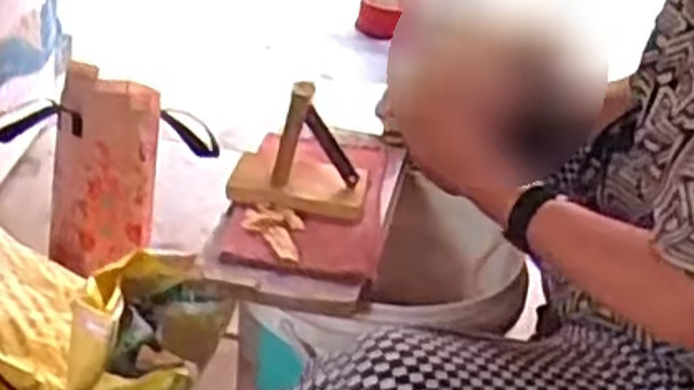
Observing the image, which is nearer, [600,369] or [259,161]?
[600,369]

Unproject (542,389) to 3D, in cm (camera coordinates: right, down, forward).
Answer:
(16.0, 15.9, 84.9)

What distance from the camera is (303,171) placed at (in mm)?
1093

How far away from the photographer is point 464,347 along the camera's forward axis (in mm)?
836

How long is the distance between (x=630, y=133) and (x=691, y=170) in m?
0.22

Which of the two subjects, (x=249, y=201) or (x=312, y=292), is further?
(x=249, y=201)

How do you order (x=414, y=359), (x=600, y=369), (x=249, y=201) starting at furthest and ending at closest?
1. (x=249, y=201)
2. (x=600, y=369)
3. (x=414, y=359)

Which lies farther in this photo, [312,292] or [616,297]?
[312,292]

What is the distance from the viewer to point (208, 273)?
957mm

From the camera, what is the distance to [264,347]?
1.04m

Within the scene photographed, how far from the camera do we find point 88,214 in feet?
4.46

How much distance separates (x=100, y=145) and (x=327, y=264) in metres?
0.47

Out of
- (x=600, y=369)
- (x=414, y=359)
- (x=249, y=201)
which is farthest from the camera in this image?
(x=249, y=201)

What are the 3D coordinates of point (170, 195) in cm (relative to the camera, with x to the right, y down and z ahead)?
(-30.3, 0.0, 176.2)

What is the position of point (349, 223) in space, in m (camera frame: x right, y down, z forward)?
(0.002, 0.029, 1.050)

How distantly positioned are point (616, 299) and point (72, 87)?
0.80 meters

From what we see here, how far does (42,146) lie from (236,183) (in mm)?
677

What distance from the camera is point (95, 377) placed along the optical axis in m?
1.04

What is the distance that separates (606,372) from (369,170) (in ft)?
1.20

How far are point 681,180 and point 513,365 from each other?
0.662 ft

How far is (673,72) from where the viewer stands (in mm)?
947

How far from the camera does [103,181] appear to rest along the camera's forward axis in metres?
1.33

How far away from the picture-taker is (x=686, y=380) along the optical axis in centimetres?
92.0
